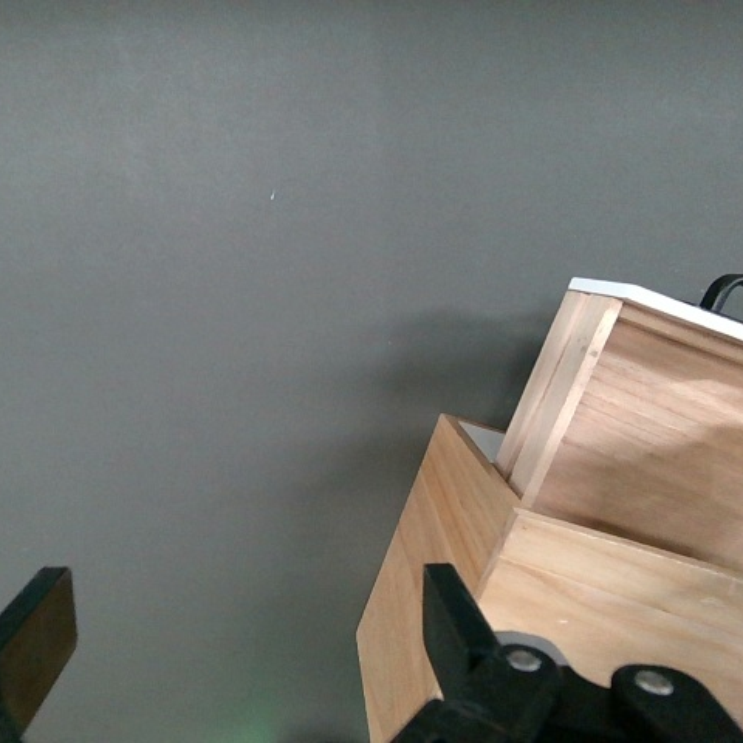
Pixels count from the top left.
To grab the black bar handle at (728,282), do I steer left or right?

Right, that's it.

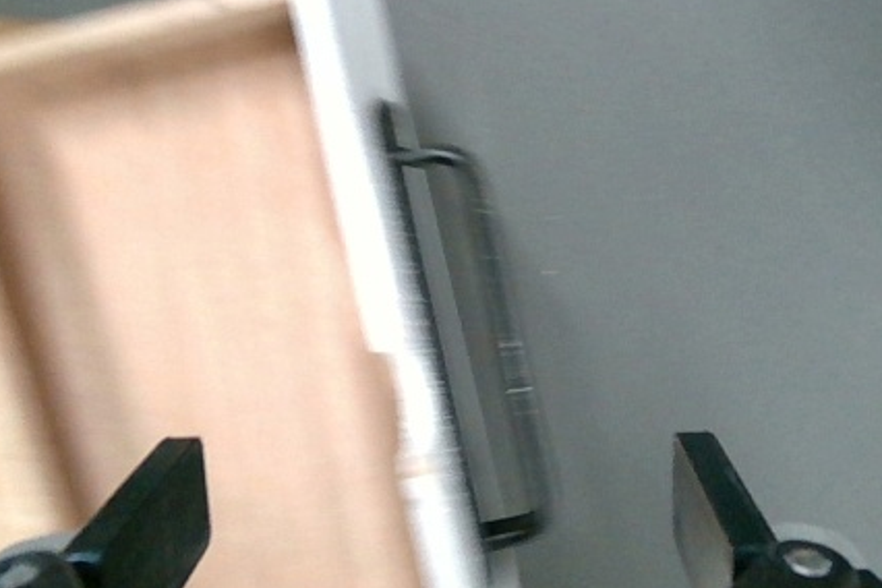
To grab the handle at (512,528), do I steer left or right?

Right, that's it.

